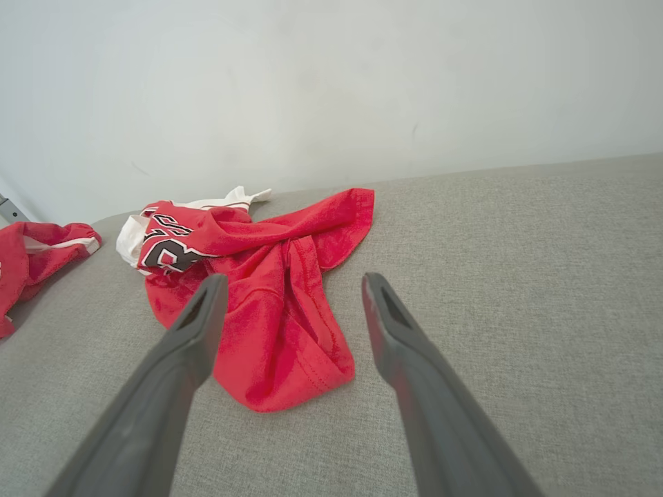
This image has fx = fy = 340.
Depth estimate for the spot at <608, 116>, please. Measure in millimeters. around 434 millimeters
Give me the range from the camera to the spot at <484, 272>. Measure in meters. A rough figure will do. around 0.26 meters
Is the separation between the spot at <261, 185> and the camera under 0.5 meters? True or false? false
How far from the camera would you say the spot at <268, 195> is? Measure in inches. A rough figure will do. around 18 inches
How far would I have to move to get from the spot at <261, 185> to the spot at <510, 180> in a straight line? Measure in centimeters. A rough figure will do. around 43 centimeters
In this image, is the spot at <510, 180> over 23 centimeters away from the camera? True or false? true
